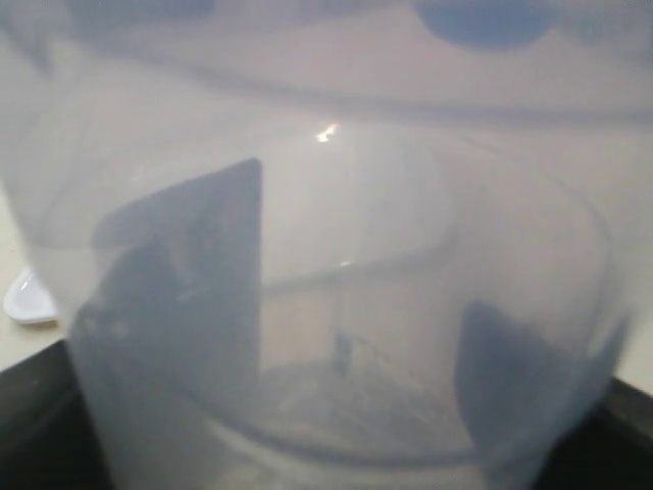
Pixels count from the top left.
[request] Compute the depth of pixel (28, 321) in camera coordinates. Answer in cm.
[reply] ~27.7 cm.
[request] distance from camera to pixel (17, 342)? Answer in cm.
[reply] ~27.2 cm.
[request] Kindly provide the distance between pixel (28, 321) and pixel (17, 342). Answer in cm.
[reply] ~1.2 cm.
